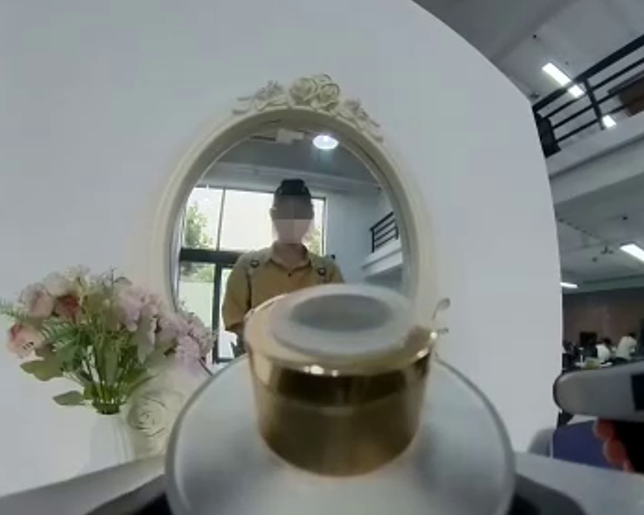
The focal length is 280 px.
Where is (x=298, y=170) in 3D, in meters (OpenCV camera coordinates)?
(-0.045, -0.173, 0.550)

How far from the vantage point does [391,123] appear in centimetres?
59.6

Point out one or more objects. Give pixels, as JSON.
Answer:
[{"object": "container", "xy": [337, 443]}]

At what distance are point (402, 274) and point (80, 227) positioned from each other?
0.606 meters

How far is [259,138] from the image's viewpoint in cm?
53.5

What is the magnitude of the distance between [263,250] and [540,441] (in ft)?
3.155

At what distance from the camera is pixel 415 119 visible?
628mm

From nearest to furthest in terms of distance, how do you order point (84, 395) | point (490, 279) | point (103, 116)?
1. point (84, 395)
2. point (103, 116)
3. point (490, 279)

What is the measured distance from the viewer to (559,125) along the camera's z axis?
8.035 ft

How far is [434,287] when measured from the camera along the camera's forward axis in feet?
1.753

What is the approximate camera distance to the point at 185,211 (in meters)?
0.458

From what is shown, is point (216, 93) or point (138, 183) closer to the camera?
point (138, 183)

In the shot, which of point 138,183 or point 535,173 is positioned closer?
point 138,183

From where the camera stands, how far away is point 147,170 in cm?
44.5

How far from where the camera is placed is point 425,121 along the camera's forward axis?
0.639 m

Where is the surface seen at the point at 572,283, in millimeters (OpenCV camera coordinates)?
(4294, 306, 3876)

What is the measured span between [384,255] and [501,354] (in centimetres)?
39.7

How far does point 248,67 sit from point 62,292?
536 mm
